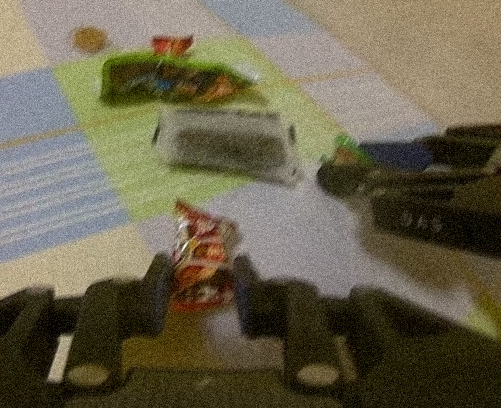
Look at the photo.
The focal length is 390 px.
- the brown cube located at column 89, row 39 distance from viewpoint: 262 mm
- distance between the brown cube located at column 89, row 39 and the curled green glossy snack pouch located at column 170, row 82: 85 mm
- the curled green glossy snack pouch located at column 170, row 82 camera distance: 242 mm
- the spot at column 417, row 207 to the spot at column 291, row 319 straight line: 100 mm
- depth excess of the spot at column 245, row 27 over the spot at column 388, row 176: 158 mm
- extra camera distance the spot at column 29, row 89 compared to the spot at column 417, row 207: 68 mm
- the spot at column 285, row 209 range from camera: 232 mm
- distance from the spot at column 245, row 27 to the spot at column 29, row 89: 214 mm
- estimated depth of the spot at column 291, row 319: 87 mm
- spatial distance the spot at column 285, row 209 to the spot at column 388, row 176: 65 mm
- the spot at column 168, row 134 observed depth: 216 mm
